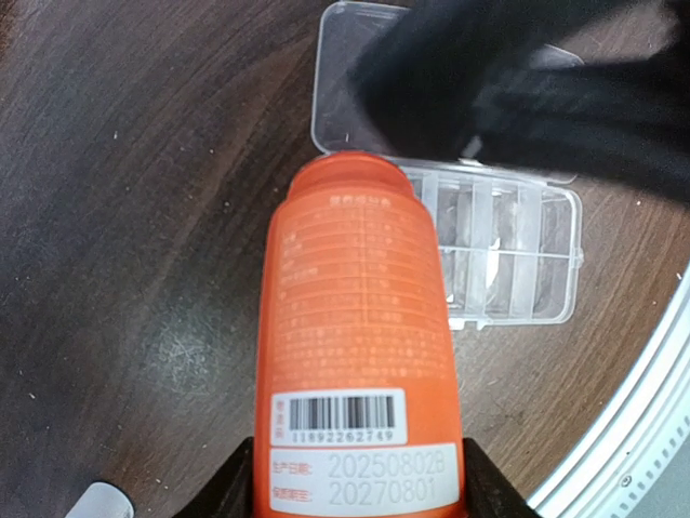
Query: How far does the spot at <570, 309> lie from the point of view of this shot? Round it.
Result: 17 cm
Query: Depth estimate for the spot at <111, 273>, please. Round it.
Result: 15 cm
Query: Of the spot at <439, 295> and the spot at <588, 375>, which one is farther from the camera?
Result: The spot at <588, 375>
